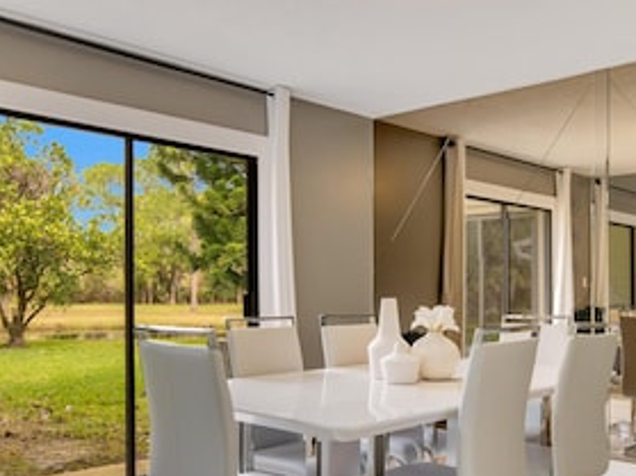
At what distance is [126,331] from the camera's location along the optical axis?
4173 mm

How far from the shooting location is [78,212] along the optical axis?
14.8ft

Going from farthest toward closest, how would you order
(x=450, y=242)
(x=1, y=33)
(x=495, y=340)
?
(x=450, y=242), (x=1, y=33), (x=495, y=340)

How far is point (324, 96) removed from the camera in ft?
16.5

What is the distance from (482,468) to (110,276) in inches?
113

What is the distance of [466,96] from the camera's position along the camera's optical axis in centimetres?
489

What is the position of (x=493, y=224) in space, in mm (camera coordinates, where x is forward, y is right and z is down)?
(5076, 1296, -92)

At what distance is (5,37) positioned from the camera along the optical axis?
367cm

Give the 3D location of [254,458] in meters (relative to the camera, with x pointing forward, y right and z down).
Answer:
(2.86, -0.26, 0.92)

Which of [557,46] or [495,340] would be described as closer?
[495,340]

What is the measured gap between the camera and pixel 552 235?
4.39 meters

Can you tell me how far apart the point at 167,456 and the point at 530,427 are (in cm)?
188

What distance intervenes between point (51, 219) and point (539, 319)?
3146mm

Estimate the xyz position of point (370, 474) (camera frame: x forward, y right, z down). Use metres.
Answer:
(2.21, 0.17, 0.77)

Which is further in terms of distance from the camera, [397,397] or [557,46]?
[557,46]

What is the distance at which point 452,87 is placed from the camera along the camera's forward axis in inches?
186

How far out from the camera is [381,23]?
11.9 feet

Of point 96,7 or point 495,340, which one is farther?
point 96,7

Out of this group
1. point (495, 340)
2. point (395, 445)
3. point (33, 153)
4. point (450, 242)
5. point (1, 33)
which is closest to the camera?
point (495, 340)

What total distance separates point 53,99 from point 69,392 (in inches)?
80.6

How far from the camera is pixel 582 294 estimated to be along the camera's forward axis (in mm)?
4090

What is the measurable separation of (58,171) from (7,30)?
1.03m

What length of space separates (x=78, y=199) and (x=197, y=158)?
0.78 m
